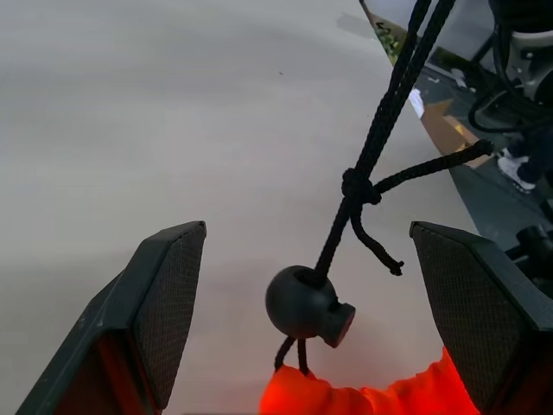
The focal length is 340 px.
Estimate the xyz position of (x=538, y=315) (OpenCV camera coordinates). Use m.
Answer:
(0.047, 0.019, 0.060)

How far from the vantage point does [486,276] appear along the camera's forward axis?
2.76 inches

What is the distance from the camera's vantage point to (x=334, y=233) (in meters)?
0.098

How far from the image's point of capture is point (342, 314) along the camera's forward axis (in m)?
0.092

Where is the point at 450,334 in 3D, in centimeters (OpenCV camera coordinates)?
(4.3, 3.1, 8.3)

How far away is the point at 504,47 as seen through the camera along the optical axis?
26.5 centimetres

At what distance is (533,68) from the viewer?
0.260m

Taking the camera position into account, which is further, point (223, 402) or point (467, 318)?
point (223, 402)

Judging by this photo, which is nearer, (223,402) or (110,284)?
(110,284)

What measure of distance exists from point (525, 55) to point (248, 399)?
306 millimetres

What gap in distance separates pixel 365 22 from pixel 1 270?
45.5cm

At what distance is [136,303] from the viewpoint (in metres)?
0.063

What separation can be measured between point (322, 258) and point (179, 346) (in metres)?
0.045

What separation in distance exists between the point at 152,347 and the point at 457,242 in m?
0.072

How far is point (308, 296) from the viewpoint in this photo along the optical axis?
0.313ft

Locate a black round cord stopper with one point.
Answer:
(302, 303)

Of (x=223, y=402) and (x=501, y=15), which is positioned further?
(x=501, y=15)

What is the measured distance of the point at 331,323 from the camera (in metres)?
0.093
